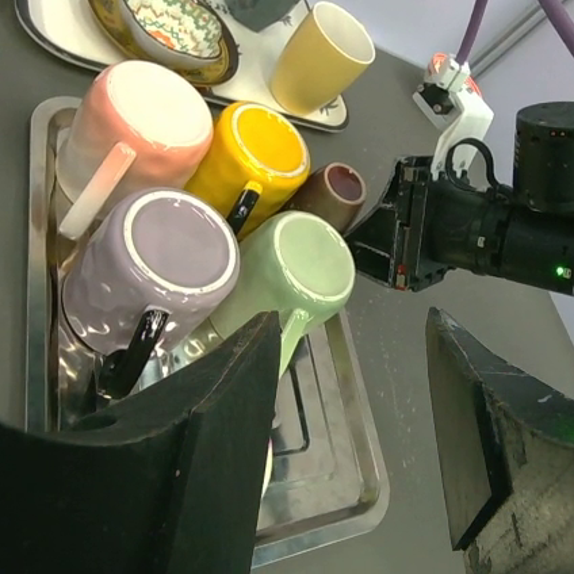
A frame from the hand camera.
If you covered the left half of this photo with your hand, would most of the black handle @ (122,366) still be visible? no
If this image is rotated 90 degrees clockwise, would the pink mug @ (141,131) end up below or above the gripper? above
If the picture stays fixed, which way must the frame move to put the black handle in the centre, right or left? left
